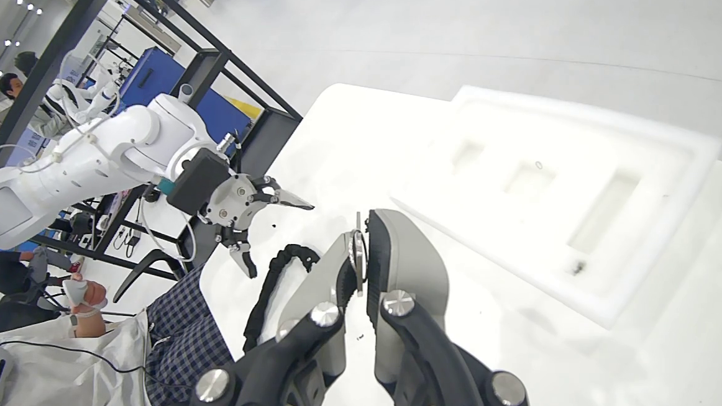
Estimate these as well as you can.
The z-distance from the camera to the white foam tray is three hundred eleven millimetres.
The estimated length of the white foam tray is three hundred one millimetres.
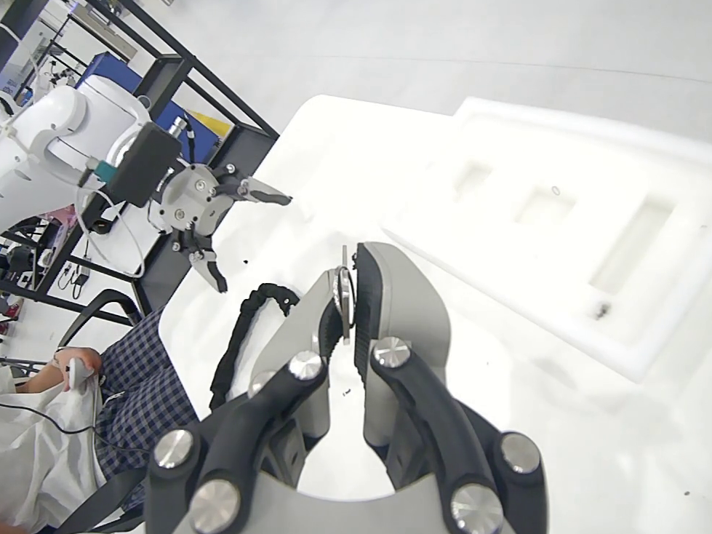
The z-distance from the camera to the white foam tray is three hundred thirteen millimetres.
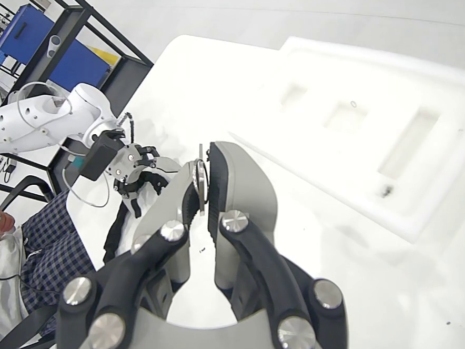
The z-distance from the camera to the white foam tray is three hundred eleven millimetres.
